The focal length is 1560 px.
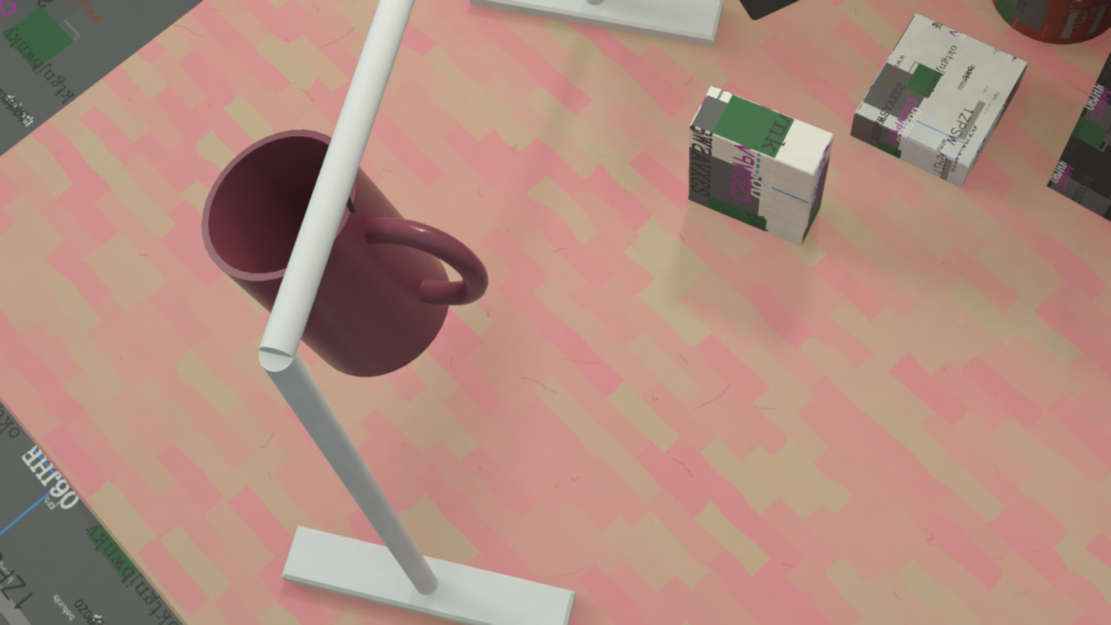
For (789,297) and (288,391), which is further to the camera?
(789,297)

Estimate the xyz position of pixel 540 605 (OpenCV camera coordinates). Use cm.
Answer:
(-0.8, 15.8, 84.0)

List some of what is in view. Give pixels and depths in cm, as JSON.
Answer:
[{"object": "mug", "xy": [365, 266], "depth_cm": 59.7}]

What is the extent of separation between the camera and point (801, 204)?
0.88 m

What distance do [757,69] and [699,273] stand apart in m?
0.14

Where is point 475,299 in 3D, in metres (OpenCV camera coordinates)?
(-0.032, -0.005, 0.621)

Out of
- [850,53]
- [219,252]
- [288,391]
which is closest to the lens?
[288,391]

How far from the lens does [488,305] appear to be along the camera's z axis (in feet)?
3.03

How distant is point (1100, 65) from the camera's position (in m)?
0.96

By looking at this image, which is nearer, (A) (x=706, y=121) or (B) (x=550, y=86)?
(A) (x=706, y=121)

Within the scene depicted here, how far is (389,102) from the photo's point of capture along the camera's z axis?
982 mm

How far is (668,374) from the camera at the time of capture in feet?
2.95

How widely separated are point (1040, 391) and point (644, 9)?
1.104ft

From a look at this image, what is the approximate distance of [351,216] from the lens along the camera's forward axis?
58.1 centimetres

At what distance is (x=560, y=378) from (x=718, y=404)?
0.303ft

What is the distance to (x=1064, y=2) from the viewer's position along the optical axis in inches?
36.10

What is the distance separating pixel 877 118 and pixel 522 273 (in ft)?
0.75

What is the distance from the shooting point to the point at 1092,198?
0.91 metres
